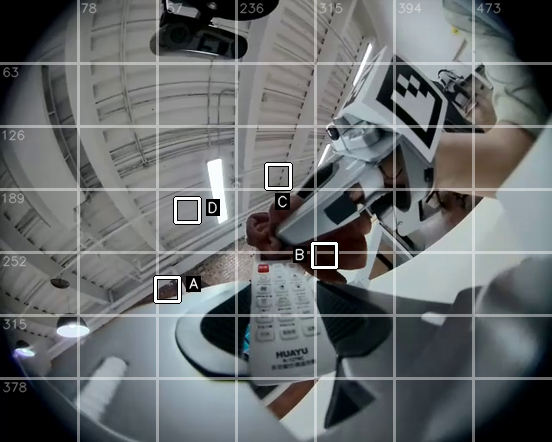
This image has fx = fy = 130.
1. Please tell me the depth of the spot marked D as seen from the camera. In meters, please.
2.10
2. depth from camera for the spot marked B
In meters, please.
0.13
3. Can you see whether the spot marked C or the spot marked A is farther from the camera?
spot marked C
